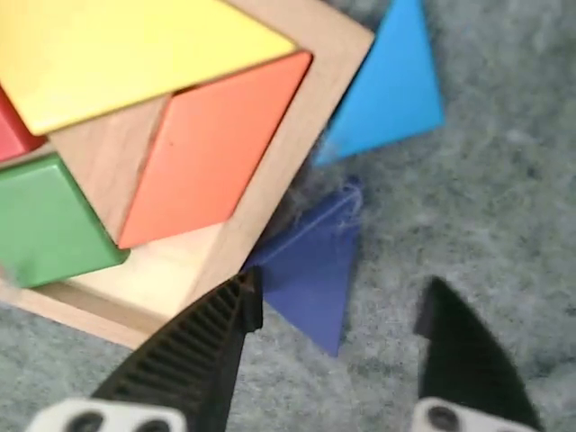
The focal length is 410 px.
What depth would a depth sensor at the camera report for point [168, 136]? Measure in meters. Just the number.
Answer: 0.102
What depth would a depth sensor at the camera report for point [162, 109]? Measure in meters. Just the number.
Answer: 0.098
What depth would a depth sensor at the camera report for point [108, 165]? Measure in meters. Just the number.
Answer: 0.106
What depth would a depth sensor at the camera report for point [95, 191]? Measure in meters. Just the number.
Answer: 0.110
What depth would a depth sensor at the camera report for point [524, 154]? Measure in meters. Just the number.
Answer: 0.111
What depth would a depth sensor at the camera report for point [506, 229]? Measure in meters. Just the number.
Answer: 0.122
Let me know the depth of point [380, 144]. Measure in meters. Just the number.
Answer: 0.103
